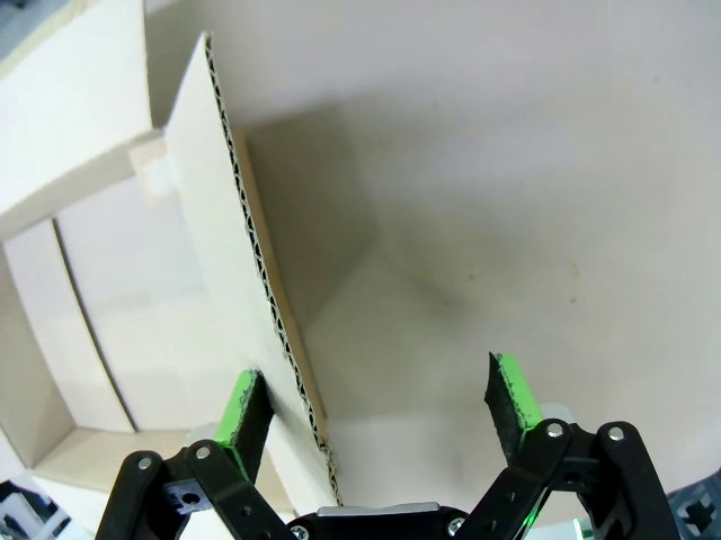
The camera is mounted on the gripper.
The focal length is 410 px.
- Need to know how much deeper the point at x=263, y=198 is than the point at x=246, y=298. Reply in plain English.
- It's 165 mm deeper.
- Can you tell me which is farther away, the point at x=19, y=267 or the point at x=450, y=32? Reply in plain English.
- The point at x=19, y=267, I'd say.
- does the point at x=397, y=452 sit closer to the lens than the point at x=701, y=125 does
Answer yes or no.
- No.
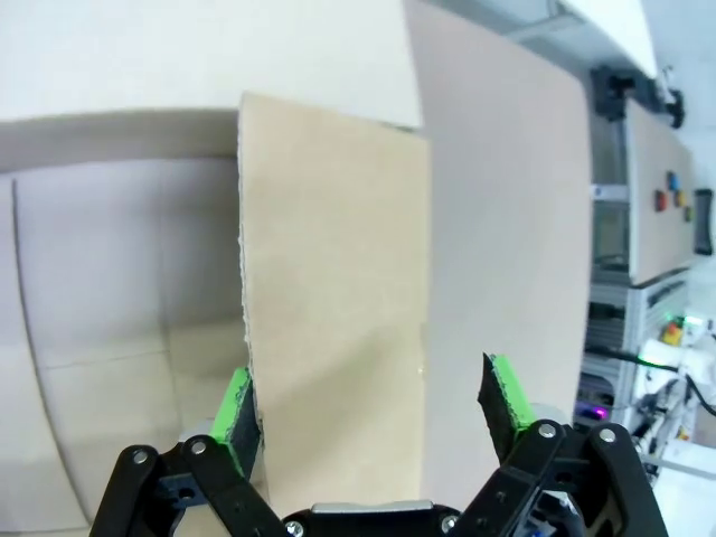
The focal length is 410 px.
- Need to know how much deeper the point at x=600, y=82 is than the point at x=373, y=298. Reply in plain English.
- It's 1826 mm deeper.
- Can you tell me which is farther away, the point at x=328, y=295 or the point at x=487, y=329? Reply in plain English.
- The point at x=487, y=329, I'd say.
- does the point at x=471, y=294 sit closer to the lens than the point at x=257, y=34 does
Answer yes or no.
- No.
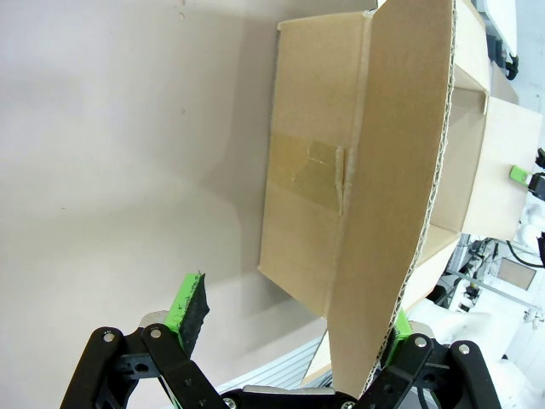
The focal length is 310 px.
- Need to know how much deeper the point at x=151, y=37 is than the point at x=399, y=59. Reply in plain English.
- It's 55 mm deeper.
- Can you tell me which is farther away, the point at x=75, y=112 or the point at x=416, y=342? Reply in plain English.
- The point at x=75, y=112, I'd say.
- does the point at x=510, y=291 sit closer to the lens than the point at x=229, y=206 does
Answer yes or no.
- No.
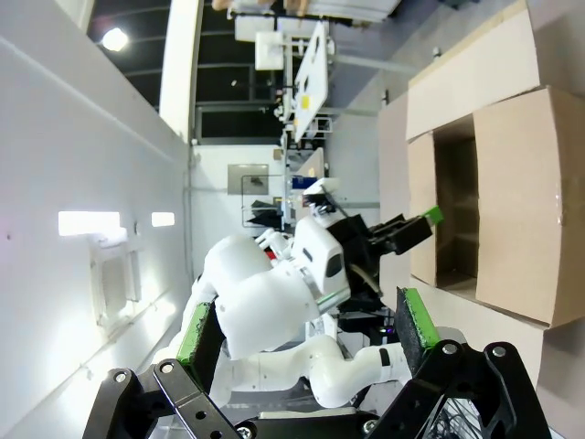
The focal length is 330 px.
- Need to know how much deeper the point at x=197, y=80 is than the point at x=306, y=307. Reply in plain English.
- It's 4878 mm deeper.
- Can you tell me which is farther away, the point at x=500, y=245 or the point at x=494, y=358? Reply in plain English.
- The point at x=500, y=245, I'd say.
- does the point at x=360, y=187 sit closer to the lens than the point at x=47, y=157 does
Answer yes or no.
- No.
